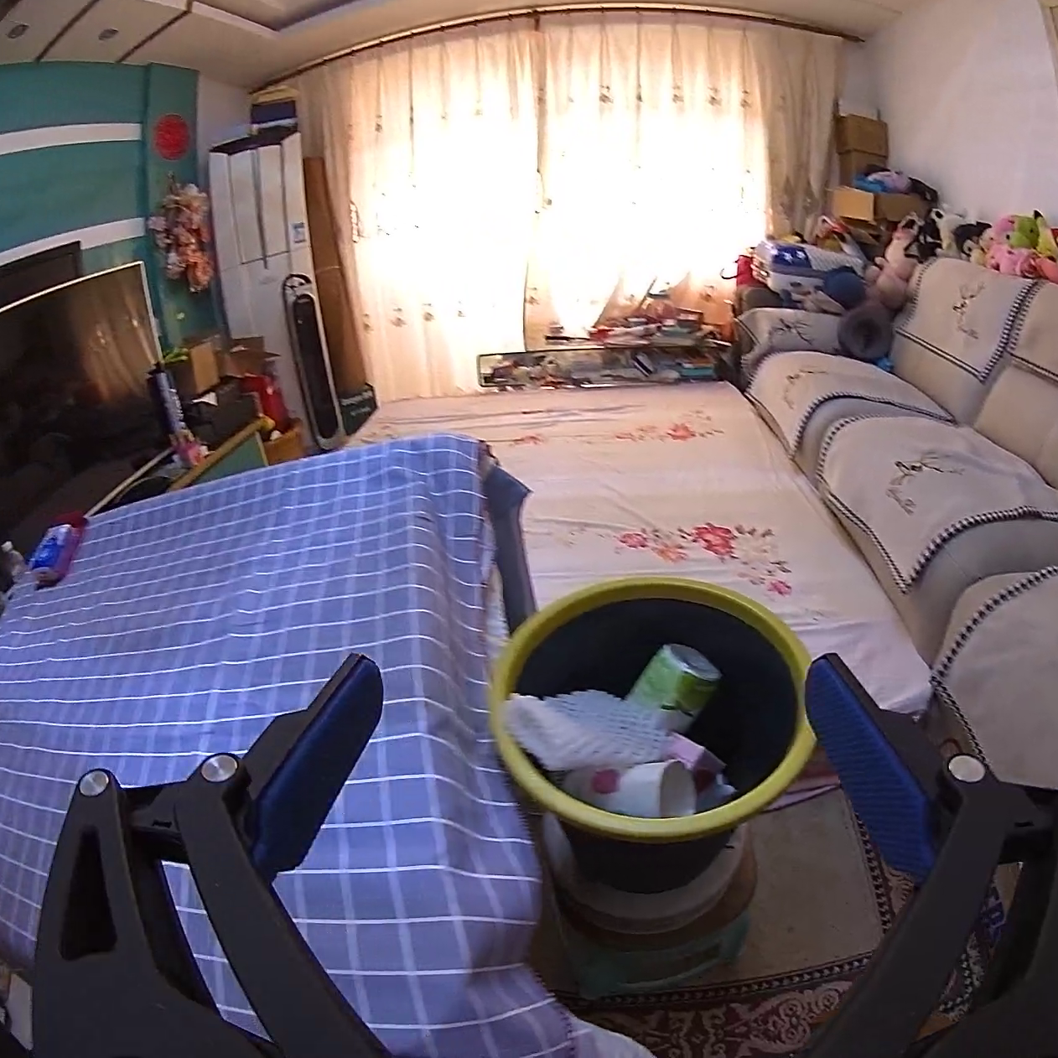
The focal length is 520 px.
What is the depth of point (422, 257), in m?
2.48
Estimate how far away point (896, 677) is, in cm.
85.5
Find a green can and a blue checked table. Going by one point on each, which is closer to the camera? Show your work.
Green can: at (675, 677), depth ≈ 40.0 cm
Blue checked table: at (220, 640), depth ≈ 31.6 cm
Comparison: 31.6 < 40.0
Closer: blue checked table
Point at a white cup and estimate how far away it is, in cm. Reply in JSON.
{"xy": [640, 790], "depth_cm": 31.4}
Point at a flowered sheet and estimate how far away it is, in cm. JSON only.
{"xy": [640, 488], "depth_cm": 157.7}
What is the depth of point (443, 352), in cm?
274.3
